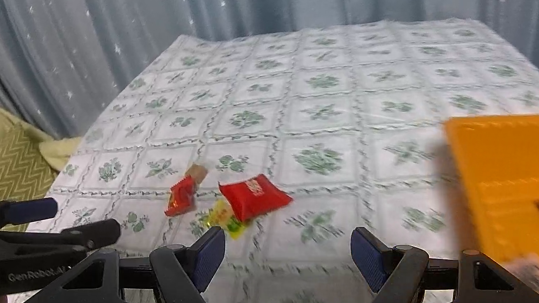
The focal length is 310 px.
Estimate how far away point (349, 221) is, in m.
0.27
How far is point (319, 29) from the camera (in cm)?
66.8
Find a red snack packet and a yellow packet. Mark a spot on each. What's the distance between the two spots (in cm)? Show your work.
Red snack packet: pixel (254, 196), depth ≈ 28.7 cm
Yellow packet: pixel (222, 217), depth ≈ 29.7 cm
Offset across the image ≈ 4.0 cm
Depth offset = 29.7 - 28.7 = 1.0 cm
Straight-line distance = √(offset across the image² + depth offset²) = √(4.0² + 1.0²) = 4.1 cm
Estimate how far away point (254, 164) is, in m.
0.36
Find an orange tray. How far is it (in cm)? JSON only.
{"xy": [513, 161], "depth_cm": 24.8}
